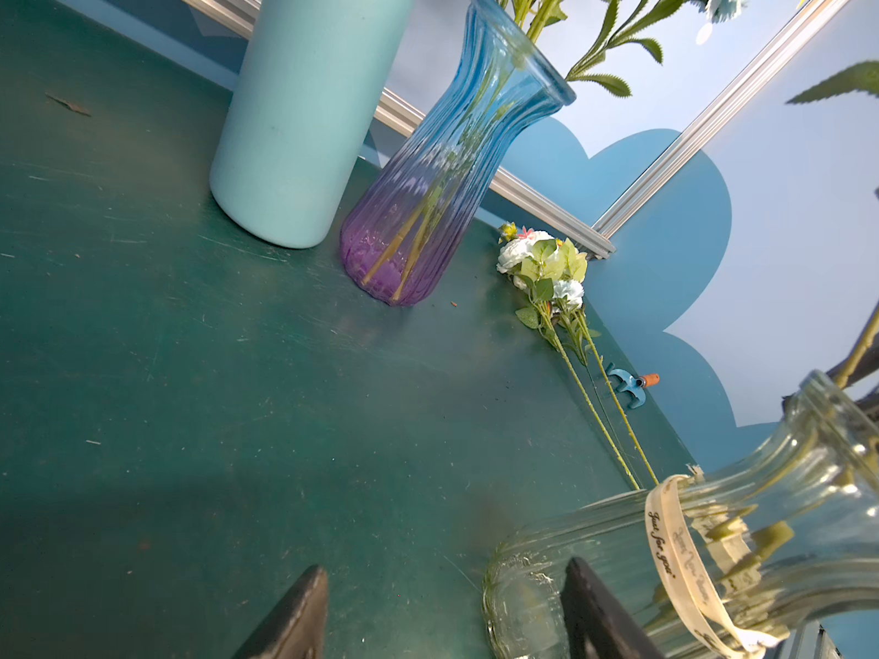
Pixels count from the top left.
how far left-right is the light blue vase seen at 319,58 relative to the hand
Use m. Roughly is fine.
Left: 0.08 m
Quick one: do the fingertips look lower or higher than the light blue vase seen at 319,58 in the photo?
Lower
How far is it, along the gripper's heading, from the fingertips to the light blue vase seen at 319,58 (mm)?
Approximately 212 mm
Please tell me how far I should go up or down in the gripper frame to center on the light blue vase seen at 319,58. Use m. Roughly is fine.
Up: 0.14 m
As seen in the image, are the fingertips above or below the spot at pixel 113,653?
Above
